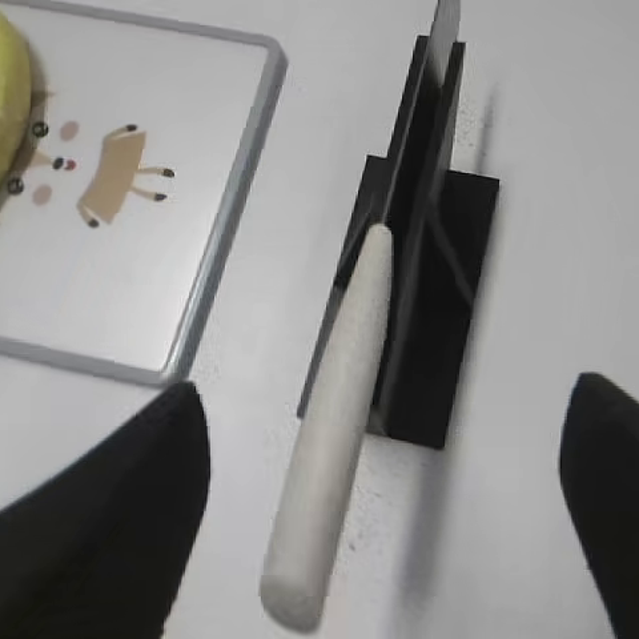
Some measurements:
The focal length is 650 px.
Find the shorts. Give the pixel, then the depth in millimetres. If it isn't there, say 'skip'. skip
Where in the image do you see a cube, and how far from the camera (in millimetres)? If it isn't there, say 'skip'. skip
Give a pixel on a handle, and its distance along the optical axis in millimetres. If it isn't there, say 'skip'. (332, 465), 195 mm
